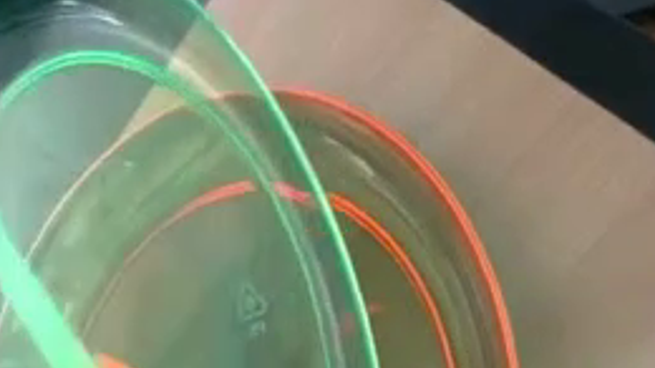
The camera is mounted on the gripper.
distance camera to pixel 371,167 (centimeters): 16.9
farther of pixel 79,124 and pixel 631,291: pixel 79,124
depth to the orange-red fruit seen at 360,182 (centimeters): not in the image
